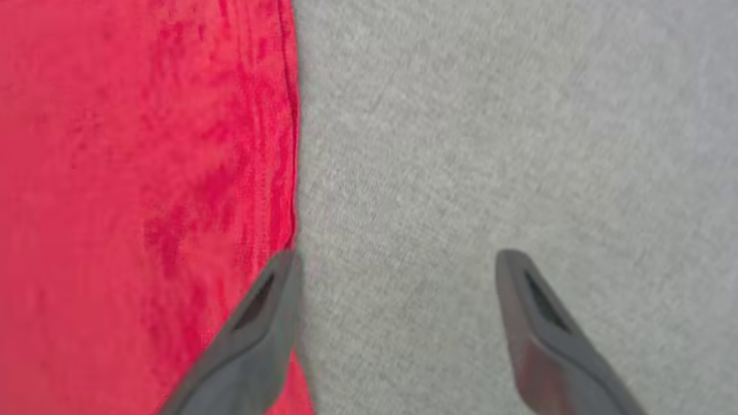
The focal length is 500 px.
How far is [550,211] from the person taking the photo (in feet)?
0.67

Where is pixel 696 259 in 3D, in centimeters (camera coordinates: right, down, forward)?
(14.1, 2.2, 20.2)

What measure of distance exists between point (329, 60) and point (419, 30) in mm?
41

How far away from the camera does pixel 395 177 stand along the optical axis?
0.20 metres

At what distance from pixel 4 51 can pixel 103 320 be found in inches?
4.64

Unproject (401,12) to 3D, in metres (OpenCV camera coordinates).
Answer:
(0.014, -0.083, 0.212)

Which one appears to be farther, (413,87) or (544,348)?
(413,87)

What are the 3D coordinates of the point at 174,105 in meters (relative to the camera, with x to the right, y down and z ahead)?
(-0.078, -0.041, 0.204)

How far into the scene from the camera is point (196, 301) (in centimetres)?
19.7

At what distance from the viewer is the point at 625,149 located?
0.680ft

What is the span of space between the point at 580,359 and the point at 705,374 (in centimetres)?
17.1

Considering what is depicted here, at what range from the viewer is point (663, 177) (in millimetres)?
206

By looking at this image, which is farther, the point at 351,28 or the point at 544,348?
the point at 351,28

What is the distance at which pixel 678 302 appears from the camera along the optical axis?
20.0 centimetres

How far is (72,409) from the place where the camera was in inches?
7.73

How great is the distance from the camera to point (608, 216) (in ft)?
0.67

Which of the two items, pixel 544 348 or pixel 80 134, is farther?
pixel 80 134

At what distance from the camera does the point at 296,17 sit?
0.690ft

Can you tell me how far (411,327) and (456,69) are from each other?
10.9 cm

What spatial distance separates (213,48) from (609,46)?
169 millimetres
